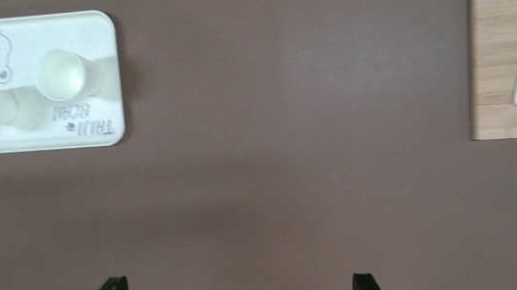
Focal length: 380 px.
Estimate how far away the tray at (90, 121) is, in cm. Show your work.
Physical size ≈ 22.3 cm
Edges: (29, 16), (38, 150)
Apparent size = √((38 − 29)² + (150 − 16)²) = 134 px
Distance from the camera = focal length × physical size ÷ apparent size = 380 × 22.3 ÷ 134 = 63.2 cm
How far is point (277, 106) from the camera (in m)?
0.616
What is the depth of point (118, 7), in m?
0.615
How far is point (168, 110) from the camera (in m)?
0.627
